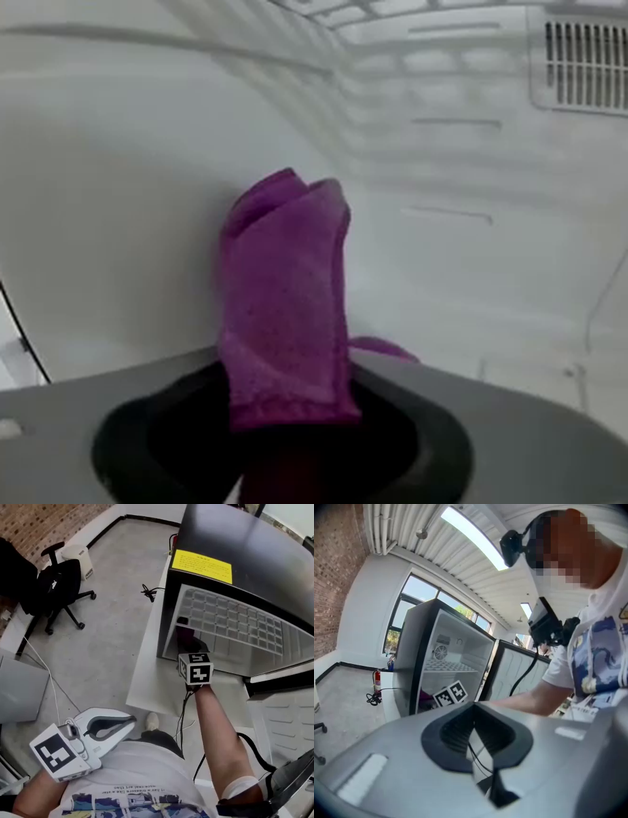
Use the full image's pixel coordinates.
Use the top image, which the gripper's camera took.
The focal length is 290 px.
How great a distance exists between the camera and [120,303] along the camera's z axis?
8.5cm

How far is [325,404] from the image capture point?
0.252 ft

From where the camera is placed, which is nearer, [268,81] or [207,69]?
[207,69]

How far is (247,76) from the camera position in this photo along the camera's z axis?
11.3cm

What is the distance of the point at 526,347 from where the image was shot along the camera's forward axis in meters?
0.177

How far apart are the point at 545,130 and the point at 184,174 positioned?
0.656ft

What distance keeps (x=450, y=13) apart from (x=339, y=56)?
0.080 meters

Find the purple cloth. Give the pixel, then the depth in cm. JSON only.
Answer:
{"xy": [285, 297], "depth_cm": 8.6}

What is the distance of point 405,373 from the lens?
88mm

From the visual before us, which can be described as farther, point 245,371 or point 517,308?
point 517,308

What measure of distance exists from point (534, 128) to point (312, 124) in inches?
5.46

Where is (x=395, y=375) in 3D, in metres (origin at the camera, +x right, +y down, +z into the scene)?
(0.025, 0.039, 0.087)

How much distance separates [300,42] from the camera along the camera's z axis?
0.448 feet

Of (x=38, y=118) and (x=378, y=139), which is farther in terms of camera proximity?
(x=378, y=139)

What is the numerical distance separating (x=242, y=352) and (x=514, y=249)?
182 millimetres

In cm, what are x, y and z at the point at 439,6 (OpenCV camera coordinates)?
(7.3, -13.0, 11.7)

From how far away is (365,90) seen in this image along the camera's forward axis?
18.5cm

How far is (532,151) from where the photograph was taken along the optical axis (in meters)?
0.149
